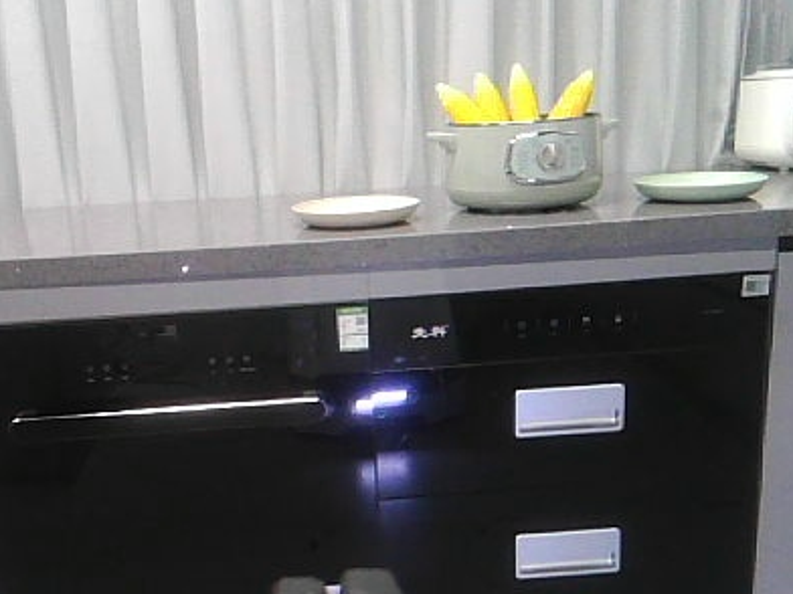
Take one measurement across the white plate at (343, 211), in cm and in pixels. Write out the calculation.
Actual size ≈ 18.3 cm
Edge pixels: (294, 211), (413, 211)
Size in pixels = 413 - 294 = 119 px
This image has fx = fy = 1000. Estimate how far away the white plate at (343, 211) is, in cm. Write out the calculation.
Depth = focal length * actual size / size in pixels = 1000 * 18.3 / 119 = 153.8 cm
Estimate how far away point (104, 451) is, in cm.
145.8
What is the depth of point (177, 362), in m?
1.431
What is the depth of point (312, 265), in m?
1.398
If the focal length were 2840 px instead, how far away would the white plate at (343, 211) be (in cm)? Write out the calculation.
Depth = focal length * actual size / size in pixels = 2840 * 18.3 / 119 = 436.7 cm
